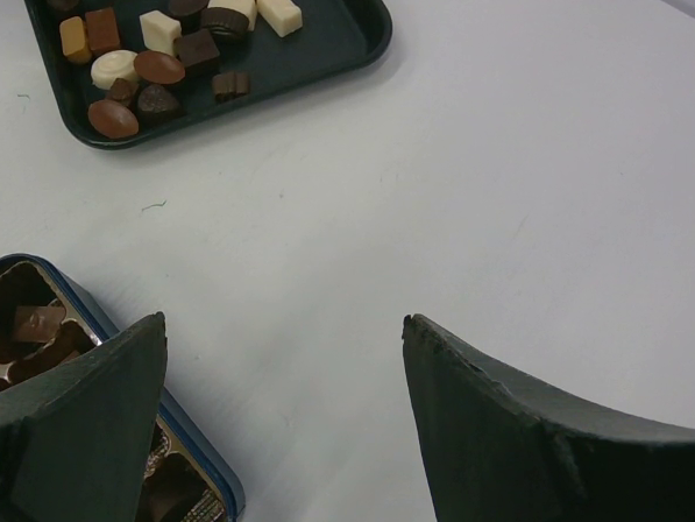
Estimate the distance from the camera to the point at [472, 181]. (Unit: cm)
35.6
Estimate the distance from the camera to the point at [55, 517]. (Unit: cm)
7.3
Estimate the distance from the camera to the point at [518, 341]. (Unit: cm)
32.0
